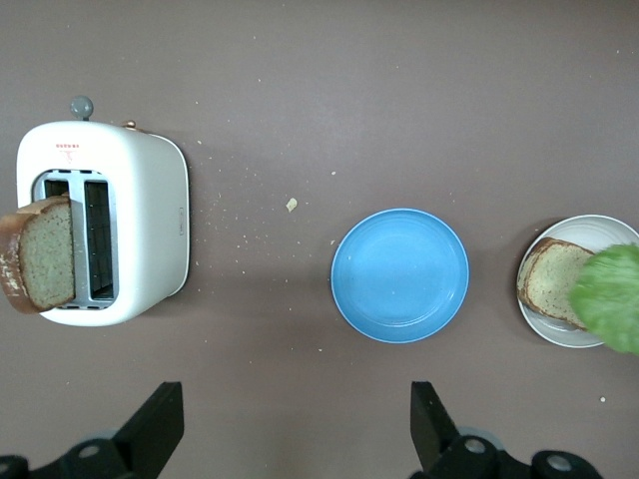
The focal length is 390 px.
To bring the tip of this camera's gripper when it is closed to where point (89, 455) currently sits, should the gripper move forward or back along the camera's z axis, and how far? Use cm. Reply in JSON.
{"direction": "back", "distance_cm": 6.4}

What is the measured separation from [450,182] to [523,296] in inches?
7.58

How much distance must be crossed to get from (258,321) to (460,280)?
0.307 metres

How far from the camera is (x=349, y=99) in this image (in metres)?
0.542

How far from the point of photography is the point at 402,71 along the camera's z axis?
21.13 inches

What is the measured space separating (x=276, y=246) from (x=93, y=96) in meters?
0.333

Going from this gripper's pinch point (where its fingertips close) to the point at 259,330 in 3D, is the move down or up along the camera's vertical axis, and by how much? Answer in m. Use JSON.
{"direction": "down", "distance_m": 0.071}

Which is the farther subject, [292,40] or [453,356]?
[453,356]

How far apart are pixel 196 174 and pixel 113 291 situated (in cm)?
20.0

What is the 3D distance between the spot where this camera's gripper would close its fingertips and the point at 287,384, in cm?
46.8

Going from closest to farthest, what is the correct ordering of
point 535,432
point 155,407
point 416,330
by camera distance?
point 155,407 → point 416,330 → point 535,432

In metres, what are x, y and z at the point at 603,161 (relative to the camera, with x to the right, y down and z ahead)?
(0.407, -0.120, 0.556)

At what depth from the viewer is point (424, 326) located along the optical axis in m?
0.575

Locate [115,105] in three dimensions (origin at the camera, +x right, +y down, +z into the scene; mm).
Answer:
(-293, -195, 542)

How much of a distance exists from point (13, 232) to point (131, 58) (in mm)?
315

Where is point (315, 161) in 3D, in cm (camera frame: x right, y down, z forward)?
(-1.1, -11.8, 55.4)

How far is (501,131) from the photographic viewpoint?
21.62 inches

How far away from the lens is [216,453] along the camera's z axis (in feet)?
2.034

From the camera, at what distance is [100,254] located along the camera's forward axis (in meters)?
0.442

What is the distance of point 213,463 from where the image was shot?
62.3cm

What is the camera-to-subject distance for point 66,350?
59.4cm

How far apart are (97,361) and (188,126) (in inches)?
15.28

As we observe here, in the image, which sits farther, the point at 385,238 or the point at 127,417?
the point at 127,417

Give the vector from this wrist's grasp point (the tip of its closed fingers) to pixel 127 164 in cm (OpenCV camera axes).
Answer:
(-19.3, -14.5, 23.6)

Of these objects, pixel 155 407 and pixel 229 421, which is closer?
pixel 155 407

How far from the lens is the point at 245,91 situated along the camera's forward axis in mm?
540

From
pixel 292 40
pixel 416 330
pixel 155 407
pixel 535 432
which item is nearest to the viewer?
pixel 155 407
